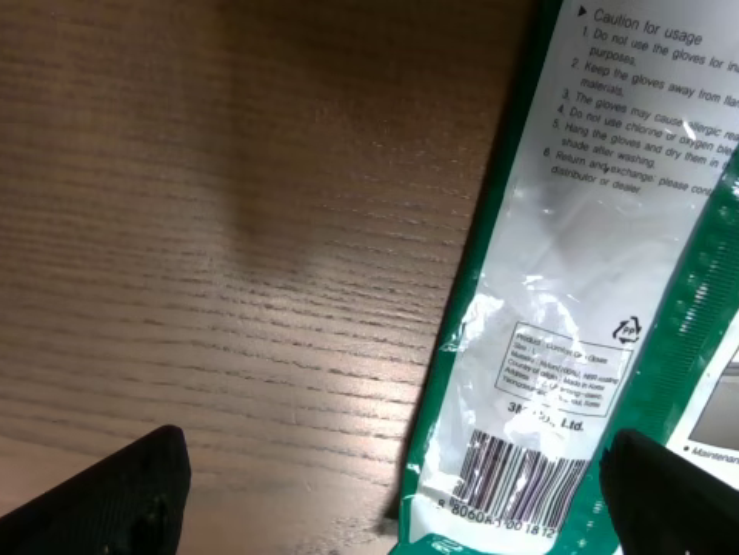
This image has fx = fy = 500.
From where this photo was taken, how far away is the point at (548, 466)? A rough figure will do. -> Roughly 6 inches.
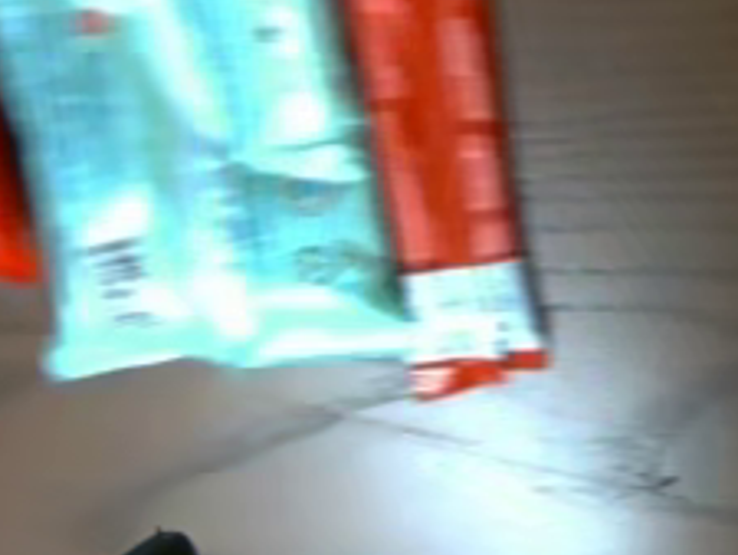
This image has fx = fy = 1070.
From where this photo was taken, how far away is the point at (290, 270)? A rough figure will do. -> Roughly 10 inches.
